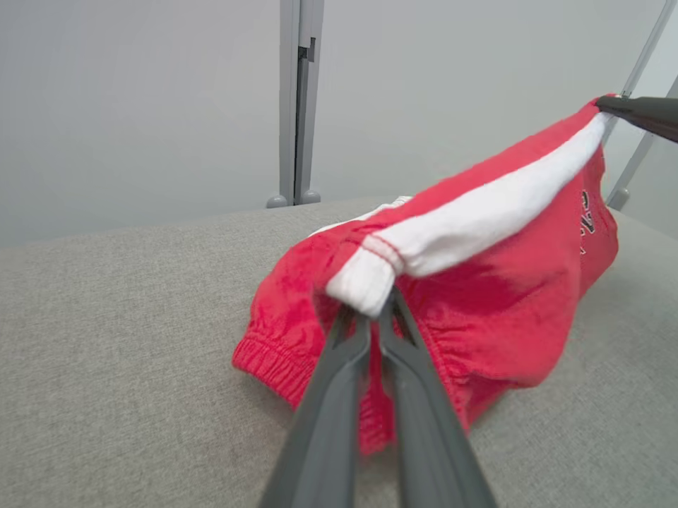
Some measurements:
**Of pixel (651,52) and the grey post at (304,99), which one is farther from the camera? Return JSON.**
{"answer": "pixel (651,52)"}

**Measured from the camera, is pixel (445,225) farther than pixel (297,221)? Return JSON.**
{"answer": false}

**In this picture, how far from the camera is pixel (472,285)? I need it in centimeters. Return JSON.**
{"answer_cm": 12.3}

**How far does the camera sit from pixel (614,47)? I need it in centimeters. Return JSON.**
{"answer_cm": 80.8}

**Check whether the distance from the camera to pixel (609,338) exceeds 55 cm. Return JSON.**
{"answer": false}

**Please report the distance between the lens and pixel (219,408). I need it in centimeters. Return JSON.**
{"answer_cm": 17.9}

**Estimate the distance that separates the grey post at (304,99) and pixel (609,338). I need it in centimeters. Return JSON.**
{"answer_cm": 53.6}

